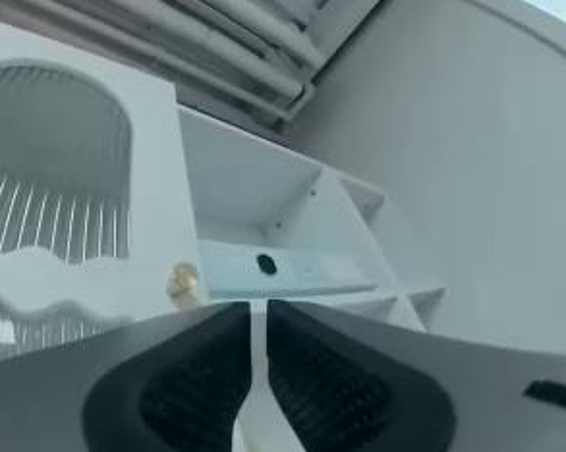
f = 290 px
Relative to the spot at pixel x=462, y=55, the spot at pixel x=286, y=76 is further back by 0.288m.
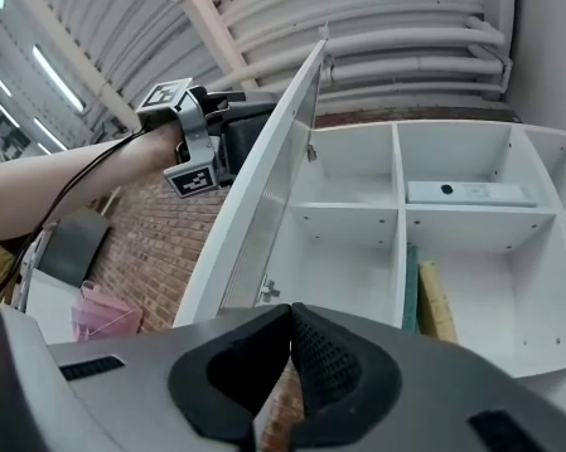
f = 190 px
Relative to the spot at pixel x=398, y=270, the spot at pixel x=153, y=78 is further back by 1.240m.
